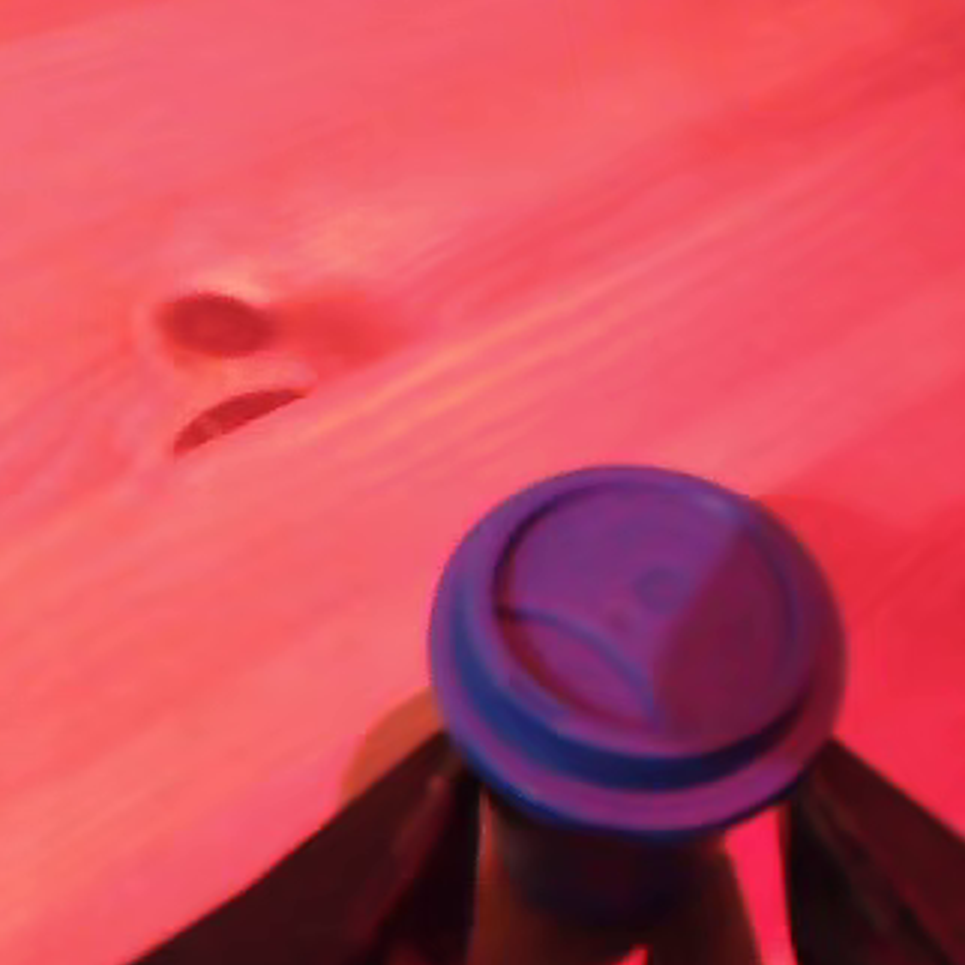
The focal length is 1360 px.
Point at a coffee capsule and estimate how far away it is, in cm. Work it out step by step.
Location: (639, 654)
Edges: (462, 752), (832, 596)
Size in pixels = sqrt((832 - 462)^2 + (752 - 596)^2) = 402 px
Real size: about 3.1 cm
Distance from the camera = focal length * real size / size in pixels = 1360 * 3.1 / 402 = 10.5 cm
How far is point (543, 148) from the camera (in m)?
0.215
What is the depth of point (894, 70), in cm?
23.2
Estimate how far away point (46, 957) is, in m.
0.134
